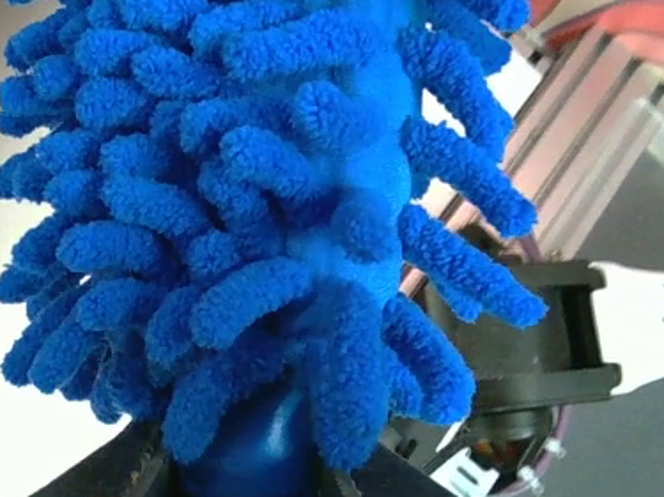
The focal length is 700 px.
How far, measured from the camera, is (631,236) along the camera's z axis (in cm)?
54.6

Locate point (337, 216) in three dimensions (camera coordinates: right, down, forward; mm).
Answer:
(1, -4, 98)

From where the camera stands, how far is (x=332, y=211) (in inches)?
3.94

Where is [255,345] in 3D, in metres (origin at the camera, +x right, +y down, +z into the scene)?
(-0.011, 0.014, 0.100)

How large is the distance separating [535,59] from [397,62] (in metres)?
0.524

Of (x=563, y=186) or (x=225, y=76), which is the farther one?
(x=563, y=186)

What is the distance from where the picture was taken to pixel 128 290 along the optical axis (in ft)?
0.336

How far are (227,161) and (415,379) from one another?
45 mm

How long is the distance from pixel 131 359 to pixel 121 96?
4.1 cm

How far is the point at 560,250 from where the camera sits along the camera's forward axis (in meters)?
0.518

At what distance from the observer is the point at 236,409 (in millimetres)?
100

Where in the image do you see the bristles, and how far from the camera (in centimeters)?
(254, 152), 9.3 centimeters

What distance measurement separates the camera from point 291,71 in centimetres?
9.6

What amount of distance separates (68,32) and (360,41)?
0.160 ft

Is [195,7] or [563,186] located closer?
[195,7]

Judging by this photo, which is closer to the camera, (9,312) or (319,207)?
(319,207)

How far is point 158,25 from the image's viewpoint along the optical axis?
0.334ft

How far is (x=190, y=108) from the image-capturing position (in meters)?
0.098
